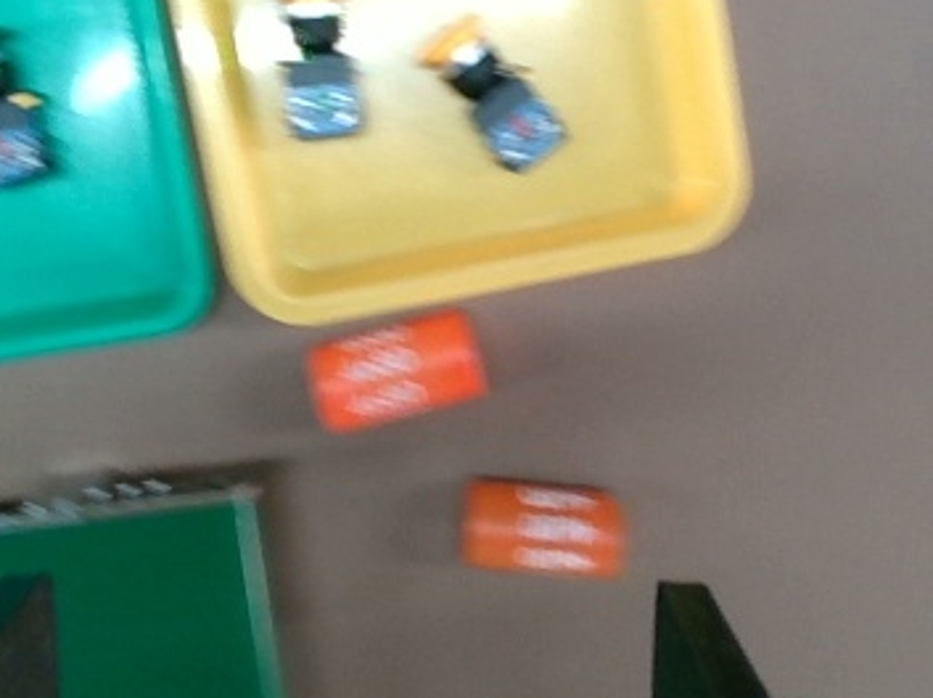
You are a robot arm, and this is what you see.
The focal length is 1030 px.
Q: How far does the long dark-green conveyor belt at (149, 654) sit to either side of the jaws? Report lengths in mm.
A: 123mm left
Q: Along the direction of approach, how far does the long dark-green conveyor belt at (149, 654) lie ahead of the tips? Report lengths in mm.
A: 312mm
